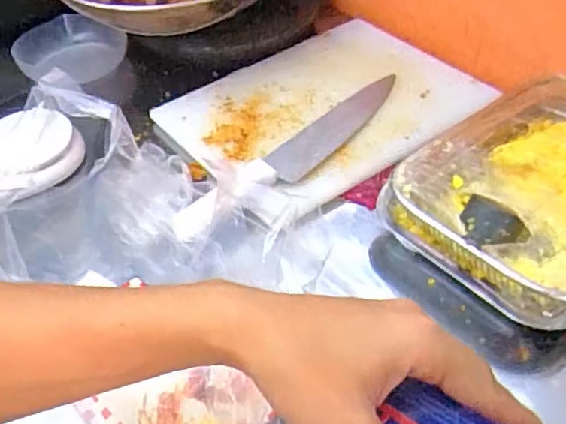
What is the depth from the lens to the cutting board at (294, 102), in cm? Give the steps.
Edges: (149, 115), (498, 91)
Physical size across the line of sight ~ 42.1 cm
Size in pixels = sqrt((498 - 149)**2 + (115 - 91)**2) = 350 px
Focal length ~ 600 px
Depth = focal length * physical size / size in pixels = 600 * 42.1 / 350 = 72.2 cm
